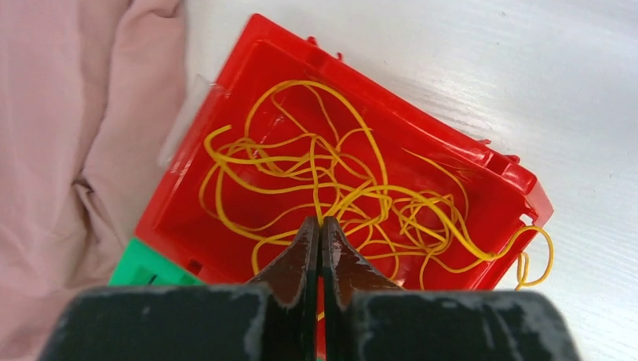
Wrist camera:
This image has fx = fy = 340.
Distance of point <617, 293> from the lens in metres? No need to be exact. Number only. Answer: 0.21
does point <627, 215> sit further than 0.08 m away from the lens Answer: yes
Camera distance of point <140, 194> in metres? No need to be exact. Number only. Answer: 0.22
From the camera, how far is point <562, 252> in metres? No need to be exact. Number only. Answer: 0.21
the depth at point <337, 157> in metres? No need to be exact. Number only. Answer: 0.21
Depth estimate for point <149, 311>, please. Give it in metres. No need to be exact. Number only. Answer: 0.03
What is the depth value of point <521, 272> in metres? No need to be exact. Number only. Answer: 0.21
how far between point <521, 272> and point <562, 252>
Give it in metres. No need to be exact. Number only. Answer: 0.03
